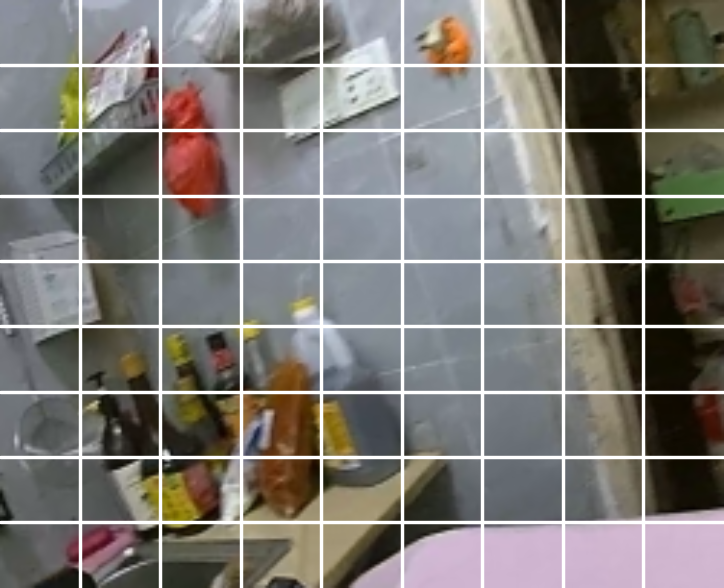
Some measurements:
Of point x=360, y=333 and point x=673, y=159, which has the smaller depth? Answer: point x=360, y=333
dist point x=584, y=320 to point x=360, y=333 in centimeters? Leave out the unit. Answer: 30.6
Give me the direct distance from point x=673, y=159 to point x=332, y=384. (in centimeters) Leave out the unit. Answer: 150.8
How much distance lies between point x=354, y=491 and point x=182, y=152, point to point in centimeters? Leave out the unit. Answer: 53.2
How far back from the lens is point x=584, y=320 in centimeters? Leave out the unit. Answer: 73.1
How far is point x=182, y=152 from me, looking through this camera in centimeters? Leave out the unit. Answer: 88.9
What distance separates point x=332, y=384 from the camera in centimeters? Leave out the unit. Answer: 80.8
